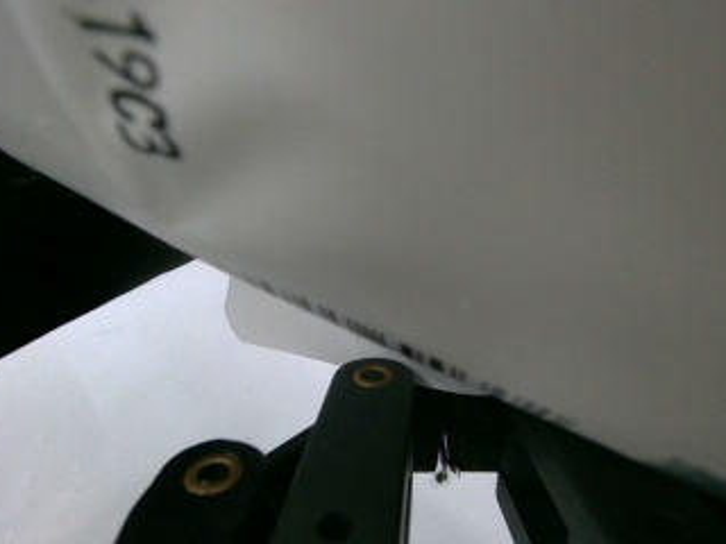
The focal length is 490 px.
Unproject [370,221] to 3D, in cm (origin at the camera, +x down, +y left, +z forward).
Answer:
(-0.6, -0.1, 6.0)

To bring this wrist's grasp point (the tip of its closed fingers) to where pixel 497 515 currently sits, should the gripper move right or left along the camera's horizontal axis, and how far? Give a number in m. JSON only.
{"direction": "right", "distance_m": 0.033}

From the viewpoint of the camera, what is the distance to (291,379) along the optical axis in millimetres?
252

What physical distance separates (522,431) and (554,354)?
0.055ft

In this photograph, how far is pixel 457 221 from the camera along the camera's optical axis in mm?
54

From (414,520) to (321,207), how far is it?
155 mm

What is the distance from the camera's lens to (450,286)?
0.06 m

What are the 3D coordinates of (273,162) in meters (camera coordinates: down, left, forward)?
(-0.013, 0.011, 0.061)

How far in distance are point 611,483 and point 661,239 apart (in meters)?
0.03

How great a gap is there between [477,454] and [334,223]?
0.05m

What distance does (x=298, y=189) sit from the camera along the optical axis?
0.06 metres

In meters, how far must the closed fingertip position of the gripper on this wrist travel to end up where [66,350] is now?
0.29

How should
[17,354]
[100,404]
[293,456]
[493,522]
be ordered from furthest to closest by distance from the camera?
[17,354] → [100,404] → [493,522] → [293,456]

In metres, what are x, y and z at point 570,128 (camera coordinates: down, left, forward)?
(-0.013, -0.019, 0.043)

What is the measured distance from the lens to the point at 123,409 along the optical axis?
0.865 feet

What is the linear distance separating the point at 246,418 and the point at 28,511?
0.10 m

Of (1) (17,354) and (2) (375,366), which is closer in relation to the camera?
(2) (375,366)

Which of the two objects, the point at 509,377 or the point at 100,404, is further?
the point at 100,404

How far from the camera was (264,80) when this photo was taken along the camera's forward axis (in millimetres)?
54

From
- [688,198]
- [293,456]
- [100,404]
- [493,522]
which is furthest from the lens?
[100,404]

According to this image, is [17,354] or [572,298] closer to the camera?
[572,298]

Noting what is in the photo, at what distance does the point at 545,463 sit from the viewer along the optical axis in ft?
0.21

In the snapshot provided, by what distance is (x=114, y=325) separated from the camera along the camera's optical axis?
12.99 inches

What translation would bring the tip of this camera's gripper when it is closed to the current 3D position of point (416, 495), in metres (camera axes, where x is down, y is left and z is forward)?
(0.078, -0.005, 0.074)

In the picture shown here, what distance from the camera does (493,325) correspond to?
0.06 m

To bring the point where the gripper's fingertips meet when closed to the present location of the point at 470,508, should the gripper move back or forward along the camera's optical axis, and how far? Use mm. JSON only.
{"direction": "forward", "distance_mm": 65}

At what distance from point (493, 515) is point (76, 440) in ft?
0.67
